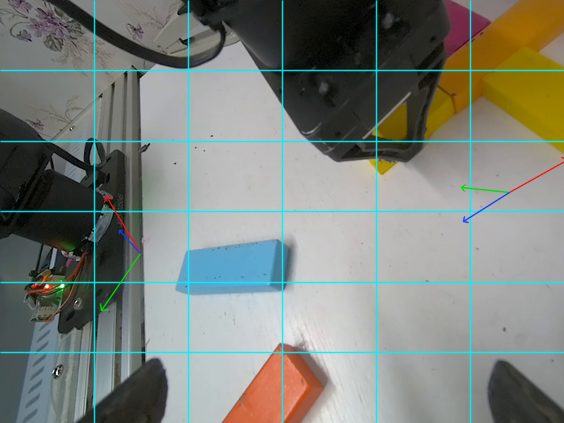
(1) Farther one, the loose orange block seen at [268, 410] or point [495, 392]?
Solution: The loose orange block seen at [268, 410].
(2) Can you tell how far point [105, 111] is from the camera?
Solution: 21.0 inches.
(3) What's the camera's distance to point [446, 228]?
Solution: 6.6 inches.
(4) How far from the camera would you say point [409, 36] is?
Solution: 4.2 inches.
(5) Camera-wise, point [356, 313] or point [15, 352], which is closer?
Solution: Point [356, 313].
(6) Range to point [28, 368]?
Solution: 13.2 inches.
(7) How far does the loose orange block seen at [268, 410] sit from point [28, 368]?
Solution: 11.1 inches.
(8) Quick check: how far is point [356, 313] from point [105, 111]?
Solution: 20.2 inches.
